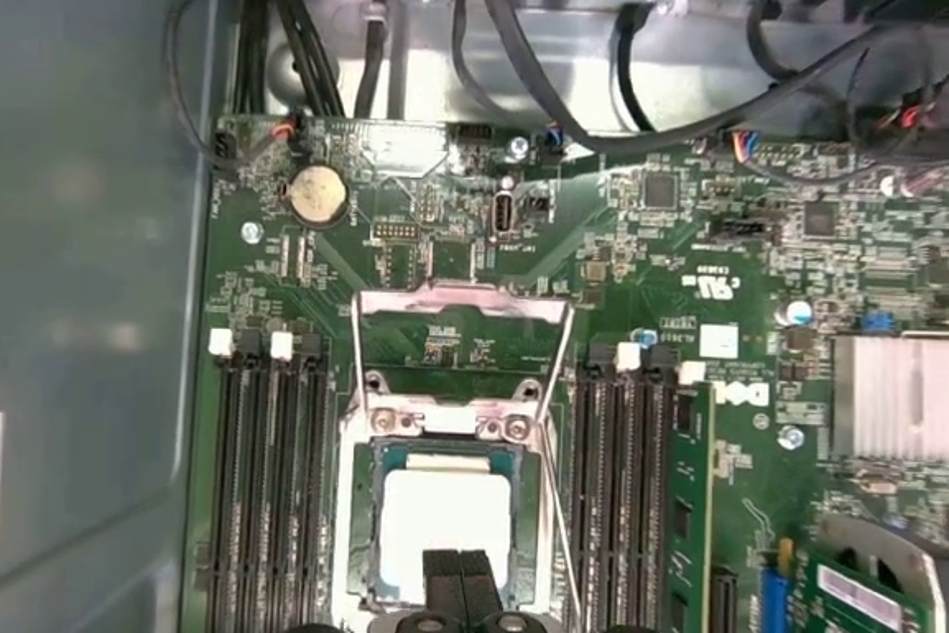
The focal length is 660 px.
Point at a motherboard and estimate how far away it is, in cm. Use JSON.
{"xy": [617, 375], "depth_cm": 22.4}
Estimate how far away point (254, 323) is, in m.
0.233
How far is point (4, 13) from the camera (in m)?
0.120
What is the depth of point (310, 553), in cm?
22.6
